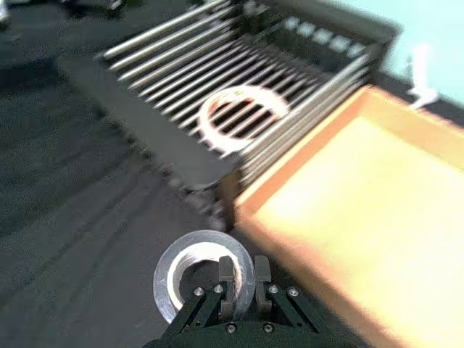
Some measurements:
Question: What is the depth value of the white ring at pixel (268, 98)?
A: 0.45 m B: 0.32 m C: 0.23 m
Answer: B: 0.32 m

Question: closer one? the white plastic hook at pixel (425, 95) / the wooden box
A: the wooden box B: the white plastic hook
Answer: A: the wooden box

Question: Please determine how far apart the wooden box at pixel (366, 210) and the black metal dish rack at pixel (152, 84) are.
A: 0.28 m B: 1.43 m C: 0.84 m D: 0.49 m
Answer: A: 0.28 m

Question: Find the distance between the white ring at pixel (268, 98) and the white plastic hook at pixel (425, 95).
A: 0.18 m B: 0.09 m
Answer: A: 0.18 m

